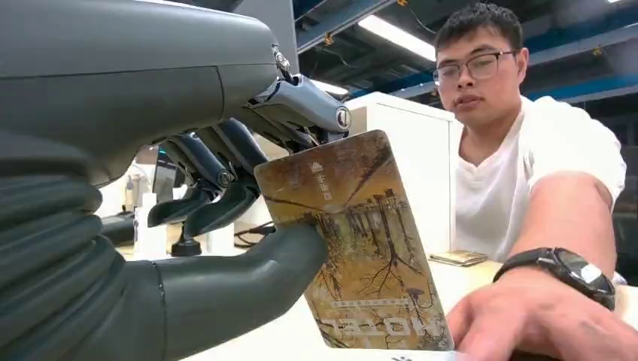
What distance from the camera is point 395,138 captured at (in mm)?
482

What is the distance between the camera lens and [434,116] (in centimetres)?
52.7

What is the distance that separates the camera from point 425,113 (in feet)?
1.692

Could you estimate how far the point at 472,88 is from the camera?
22.56 inches

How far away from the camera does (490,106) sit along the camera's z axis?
1.895 ft
